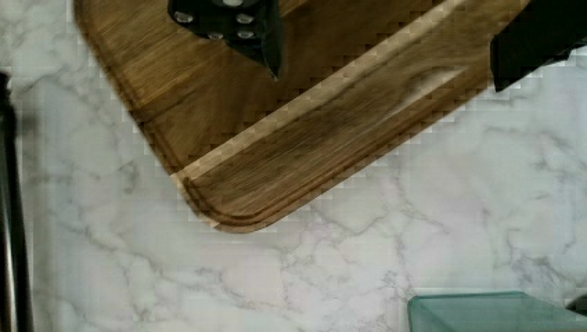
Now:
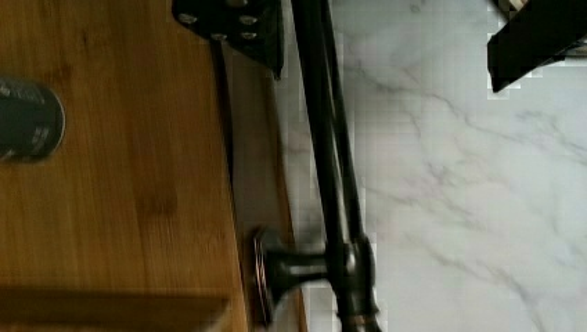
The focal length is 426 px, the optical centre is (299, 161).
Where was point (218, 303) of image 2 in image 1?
out of view
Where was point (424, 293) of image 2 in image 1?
out of view
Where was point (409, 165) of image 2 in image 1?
[119, 308]
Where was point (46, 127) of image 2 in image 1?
out of view
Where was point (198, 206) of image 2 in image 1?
out of view
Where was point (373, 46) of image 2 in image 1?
[96, 215]
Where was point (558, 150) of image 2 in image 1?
[222, 297]
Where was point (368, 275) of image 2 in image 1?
out of view
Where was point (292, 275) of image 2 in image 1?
out of view
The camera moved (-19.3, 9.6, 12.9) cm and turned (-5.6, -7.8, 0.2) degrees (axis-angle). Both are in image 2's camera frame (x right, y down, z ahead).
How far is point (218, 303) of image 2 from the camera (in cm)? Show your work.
Same point in image 1: out of view, so can't triangulate
Depth ≈ 19.5 cm
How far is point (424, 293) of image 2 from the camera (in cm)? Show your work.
Same point in image 1: out of view, so can't triangulate
Depth ≈ 30.8 cm
